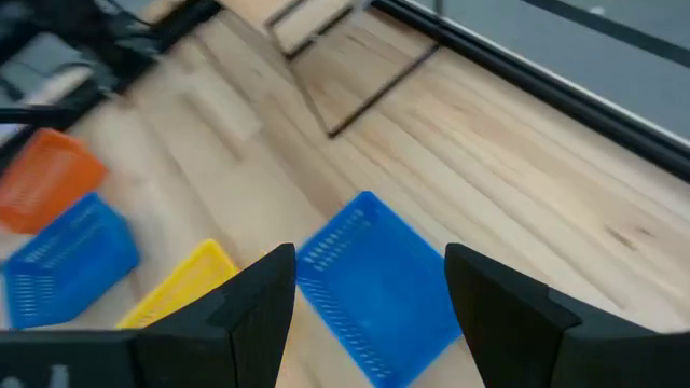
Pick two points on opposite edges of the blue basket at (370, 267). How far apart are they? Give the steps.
Physical size ≈ 15.2 cm
Opposite edges: (323, 228), (438, 354)
Size in pixels = sqrt((438 - 323)^2 + (354 - 228)^2) = 171 px
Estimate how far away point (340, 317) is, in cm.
34.4
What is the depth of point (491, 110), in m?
0.416
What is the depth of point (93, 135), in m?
0.611
